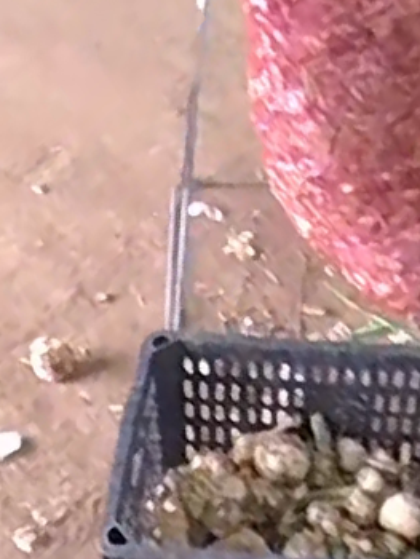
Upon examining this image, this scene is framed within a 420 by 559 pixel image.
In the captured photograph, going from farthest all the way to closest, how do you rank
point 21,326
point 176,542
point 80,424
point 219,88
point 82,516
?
point 219,88
point 21,326
point 80,424
point 82,516
point 176,542

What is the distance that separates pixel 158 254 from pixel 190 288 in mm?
88

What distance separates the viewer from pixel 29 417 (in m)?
1.220

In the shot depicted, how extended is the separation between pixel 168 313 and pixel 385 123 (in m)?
0.410

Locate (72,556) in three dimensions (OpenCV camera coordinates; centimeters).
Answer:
(-15.4, 31.2, 102.6)

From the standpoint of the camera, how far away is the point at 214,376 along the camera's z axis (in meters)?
1.029

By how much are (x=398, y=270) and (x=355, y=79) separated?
0.319 metres

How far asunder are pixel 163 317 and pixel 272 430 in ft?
1.076

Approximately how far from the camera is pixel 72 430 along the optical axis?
1194mm

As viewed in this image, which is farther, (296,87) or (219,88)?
(219,88)

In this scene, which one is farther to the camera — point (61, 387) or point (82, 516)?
point (61, 387)

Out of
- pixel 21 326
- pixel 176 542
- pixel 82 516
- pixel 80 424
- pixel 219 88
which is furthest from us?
pixel 219 88

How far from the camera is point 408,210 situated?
128.7cm

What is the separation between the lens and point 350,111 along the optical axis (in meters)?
1.165

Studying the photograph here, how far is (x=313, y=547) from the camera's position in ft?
3.058

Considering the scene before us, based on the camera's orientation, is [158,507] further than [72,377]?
No

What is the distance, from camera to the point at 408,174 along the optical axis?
49.88 inches

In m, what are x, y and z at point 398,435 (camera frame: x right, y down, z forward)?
(0.221, 0.183, 1.067)

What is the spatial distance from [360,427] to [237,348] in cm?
17.8

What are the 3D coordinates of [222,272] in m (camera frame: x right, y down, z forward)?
(0.020, -0.011, 1.456)

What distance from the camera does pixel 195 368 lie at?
1.027 meters

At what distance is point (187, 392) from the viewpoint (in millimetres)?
1042

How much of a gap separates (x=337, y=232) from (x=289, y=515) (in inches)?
18.53
